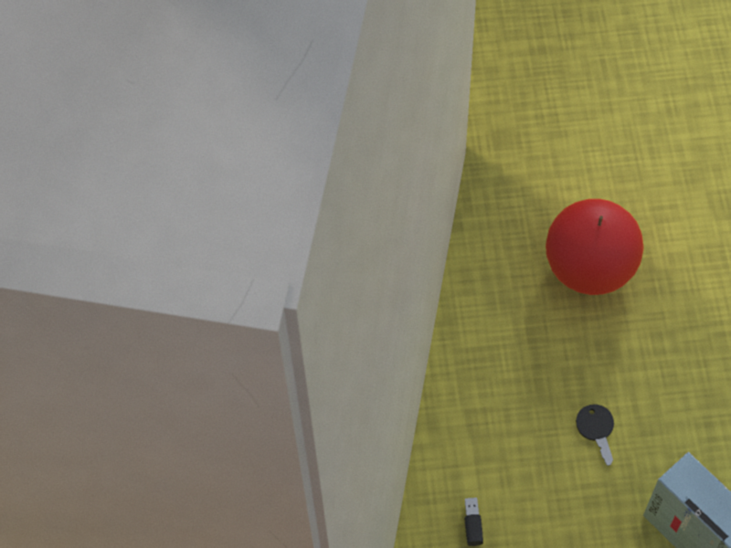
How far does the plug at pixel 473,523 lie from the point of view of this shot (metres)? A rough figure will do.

The plug at pixel 473,523 appears at a camera distance of 1.02m.

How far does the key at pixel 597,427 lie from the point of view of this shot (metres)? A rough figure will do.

In camera coordinates, the key at pixel 597,427 has a depth of 1.06m.

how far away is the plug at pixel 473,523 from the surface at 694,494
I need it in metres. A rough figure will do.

The vector from the surface at 694,494 to the plug at pixel 473,523 has a length of 0.15m.

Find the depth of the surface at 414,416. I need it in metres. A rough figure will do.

From where the picture was taken, the surface at 414,416 is about 1.03m away.

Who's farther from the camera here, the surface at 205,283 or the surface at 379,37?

Of the surface at 205,283 and the surface at 379,37, the one with the larger depth is the surface at 379,37.

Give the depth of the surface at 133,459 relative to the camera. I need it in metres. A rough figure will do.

The scene depth at the surface at 133,459 is 0.53m.

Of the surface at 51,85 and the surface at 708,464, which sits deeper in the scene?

When the surface at 51,85 and the surface at 708,464 are compared by camera distance, the farther is the surface at 708,464.

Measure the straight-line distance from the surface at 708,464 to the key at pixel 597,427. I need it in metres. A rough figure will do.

The estimated distance from the key at pixel 597,427 to the surface at 708,464 is 0.08m.

